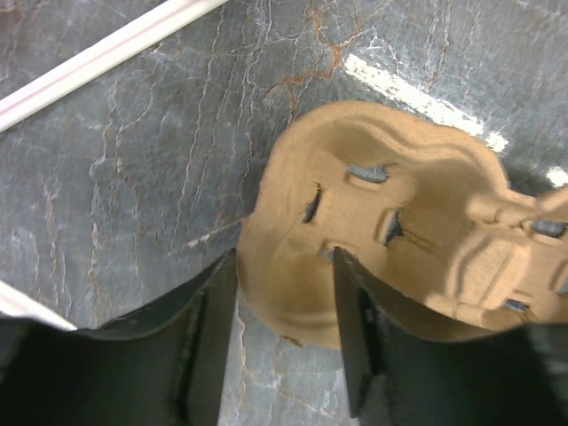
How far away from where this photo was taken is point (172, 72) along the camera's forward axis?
6.37 inches

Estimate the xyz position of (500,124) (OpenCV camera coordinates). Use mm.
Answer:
(109, -46, 178)

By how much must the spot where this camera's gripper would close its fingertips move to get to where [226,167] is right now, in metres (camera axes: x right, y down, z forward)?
(-0.030, -0.042, 0.025)

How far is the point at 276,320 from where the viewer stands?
0.147 meters

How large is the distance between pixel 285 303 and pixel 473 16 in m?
0.161

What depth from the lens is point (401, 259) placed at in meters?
0.179

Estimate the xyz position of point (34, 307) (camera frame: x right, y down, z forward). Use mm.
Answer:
(-137, 50, 185)

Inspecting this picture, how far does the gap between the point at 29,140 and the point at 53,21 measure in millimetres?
55

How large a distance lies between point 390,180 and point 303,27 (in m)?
0.085

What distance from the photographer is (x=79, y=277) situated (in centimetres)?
18.4

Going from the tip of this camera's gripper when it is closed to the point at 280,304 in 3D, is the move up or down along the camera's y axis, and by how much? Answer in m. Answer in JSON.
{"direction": "down", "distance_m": 0.020}

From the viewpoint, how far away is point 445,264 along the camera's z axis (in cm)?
15.3

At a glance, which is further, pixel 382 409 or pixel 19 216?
pixel 19 216

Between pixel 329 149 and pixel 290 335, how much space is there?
85 millimetres

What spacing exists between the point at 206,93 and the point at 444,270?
13.6 cm

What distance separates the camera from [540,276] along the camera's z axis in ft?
0.648

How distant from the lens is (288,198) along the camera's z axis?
134mm

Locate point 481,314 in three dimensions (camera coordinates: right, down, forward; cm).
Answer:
(9.1, 4.7, 16.2)

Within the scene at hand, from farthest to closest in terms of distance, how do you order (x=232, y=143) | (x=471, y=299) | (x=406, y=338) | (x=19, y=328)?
(x=232, y=143)
(x=471, y=299)
(x=406, y=338)
(x=19, y=328)

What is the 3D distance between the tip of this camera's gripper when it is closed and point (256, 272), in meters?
0.016

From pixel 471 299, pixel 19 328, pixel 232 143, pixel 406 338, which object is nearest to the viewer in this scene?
pixel 19 328

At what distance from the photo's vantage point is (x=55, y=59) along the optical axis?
15.7 centimetres

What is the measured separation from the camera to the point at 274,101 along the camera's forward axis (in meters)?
0.168

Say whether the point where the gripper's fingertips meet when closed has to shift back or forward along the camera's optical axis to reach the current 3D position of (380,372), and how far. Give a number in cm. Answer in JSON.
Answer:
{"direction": "back", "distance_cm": 7.3}

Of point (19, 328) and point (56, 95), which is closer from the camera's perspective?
point (19, 328)

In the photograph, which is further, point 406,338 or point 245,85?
point 245,85

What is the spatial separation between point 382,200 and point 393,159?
0.130 feet
